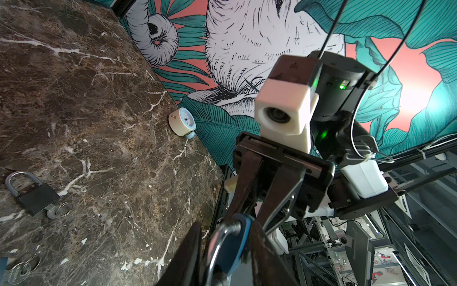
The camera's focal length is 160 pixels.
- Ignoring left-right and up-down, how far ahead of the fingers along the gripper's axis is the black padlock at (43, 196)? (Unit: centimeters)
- Close to 10.9 centimeters.
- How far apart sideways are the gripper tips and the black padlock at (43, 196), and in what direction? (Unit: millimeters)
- Roughly 252 millimeters to the left for the black padlock at (43, 196).
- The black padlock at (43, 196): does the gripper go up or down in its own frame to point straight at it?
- For pointing at the black padlock at (43, 196), the required vertical shift in the gripper's own frame is down.
